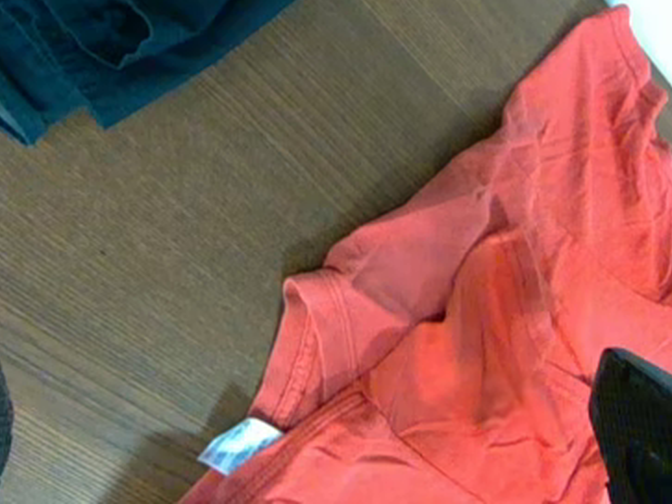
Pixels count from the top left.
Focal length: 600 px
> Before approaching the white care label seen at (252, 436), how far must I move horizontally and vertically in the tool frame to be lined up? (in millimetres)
27 mm to the left / 195 mm down
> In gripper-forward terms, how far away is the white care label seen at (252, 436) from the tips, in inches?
6.1 in
